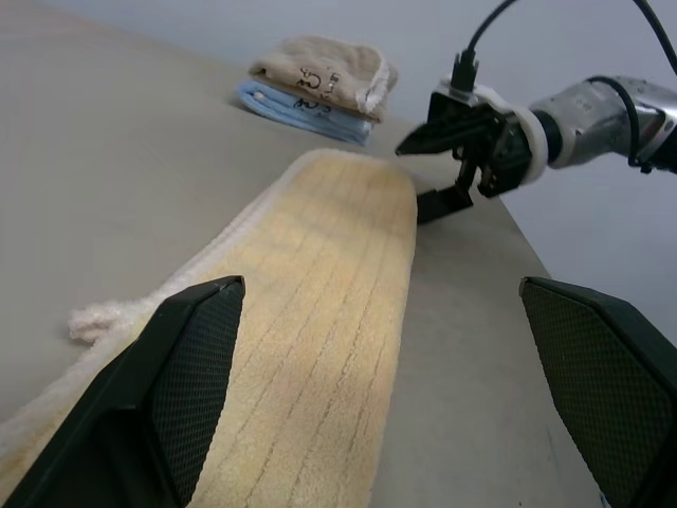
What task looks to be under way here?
Robot grippers seem to be folding or spreading out a yellow towel.
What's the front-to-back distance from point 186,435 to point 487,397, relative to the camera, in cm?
Around 13.2 cm
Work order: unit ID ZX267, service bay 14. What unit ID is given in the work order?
ZX267
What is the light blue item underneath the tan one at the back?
A folded towel
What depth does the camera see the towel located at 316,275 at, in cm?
Around 23.0 cm
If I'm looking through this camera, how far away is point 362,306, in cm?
Around 22.2 cm
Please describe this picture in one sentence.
A yellow towel lies on a grey surface with another robot gripper at its far edge, folded tan and blue towels behind it, and dark gripper fingers in the foreground.
